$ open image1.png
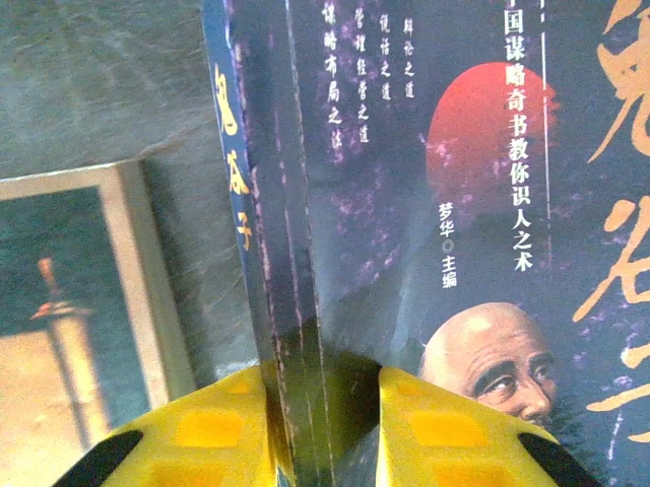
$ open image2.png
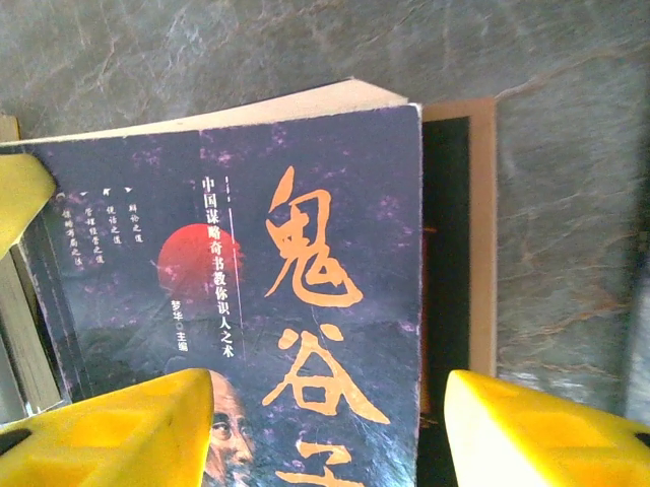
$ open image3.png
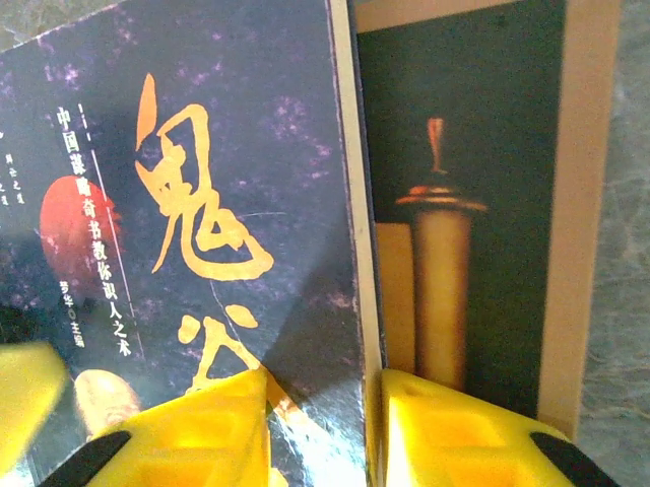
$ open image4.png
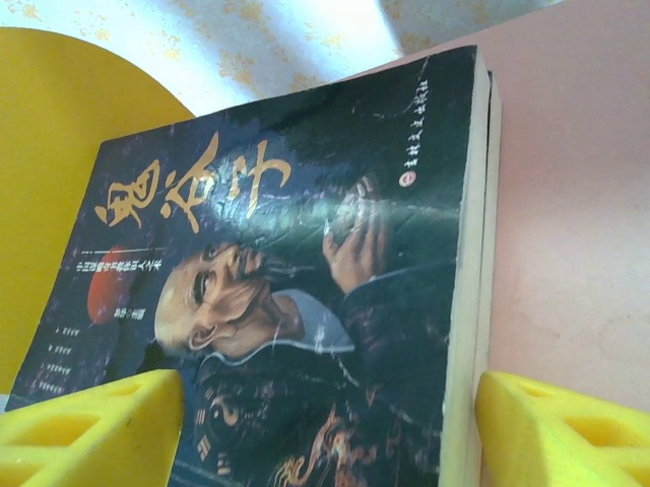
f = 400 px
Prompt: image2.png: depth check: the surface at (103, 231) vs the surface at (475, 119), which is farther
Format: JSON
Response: {"estimate": "surface at (103, 231)"}

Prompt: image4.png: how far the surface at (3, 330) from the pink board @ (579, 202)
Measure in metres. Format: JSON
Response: {"estimate_m": 0.246}

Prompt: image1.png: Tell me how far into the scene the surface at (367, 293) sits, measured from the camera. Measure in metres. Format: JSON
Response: {"estimate_m": 0.093}

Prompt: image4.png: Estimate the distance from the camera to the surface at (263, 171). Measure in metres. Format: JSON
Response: {"estimate_m": 0.145}

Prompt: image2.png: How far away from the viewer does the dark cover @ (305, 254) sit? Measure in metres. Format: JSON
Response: {"estimate_m": 0.121}

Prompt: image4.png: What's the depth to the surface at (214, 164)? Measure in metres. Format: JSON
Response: {"estimate_m": 0.162}

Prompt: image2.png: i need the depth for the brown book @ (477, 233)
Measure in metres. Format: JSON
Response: {"estimate_m": 0.119}

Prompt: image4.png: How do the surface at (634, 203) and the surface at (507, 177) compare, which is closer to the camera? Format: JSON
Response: {"estimate": "surface at (634, 203)"}

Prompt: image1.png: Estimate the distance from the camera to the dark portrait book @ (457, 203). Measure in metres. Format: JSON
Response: {"estimate_m": 0.102}

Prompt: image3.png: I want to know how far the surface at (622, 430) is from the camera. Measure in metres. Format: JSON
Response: {"estimate_m": 0.087}

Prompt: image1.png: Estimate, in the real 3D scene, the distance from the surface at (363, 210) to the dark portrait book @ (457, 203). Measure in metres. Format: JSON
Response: {"estimate_m": 0.028}

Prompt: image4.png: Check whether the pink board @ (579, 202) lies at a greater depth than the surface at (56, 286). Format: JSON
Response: {"estimate": false}

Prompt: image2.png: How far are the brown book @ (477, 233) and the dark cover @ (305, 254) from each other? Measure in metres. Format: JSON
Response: {"estimate_m": 0.052}

